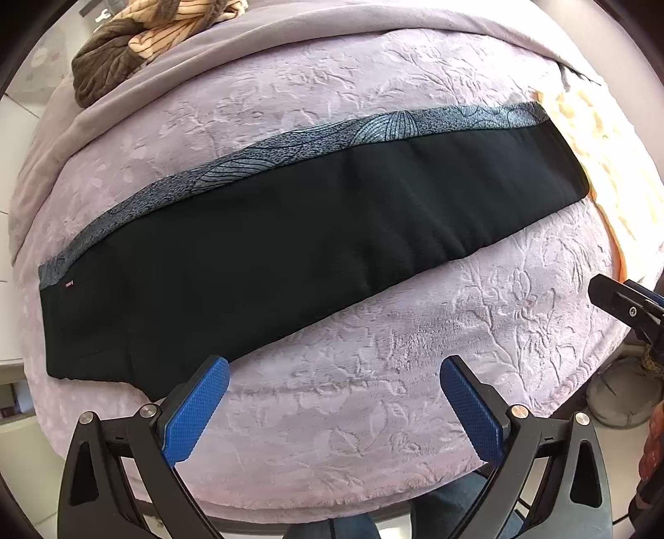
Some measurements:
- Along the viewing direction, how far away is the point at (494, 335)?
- Estimated at 206 mm.
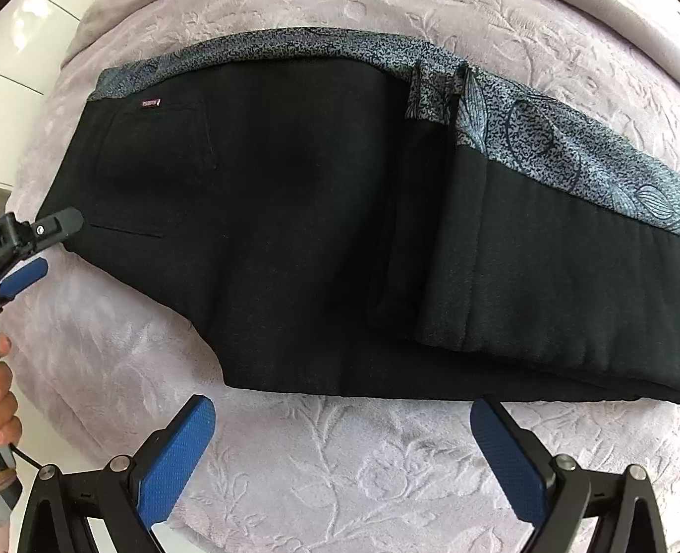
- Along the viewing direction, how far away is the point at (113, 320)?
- Estimated at 175 mm.
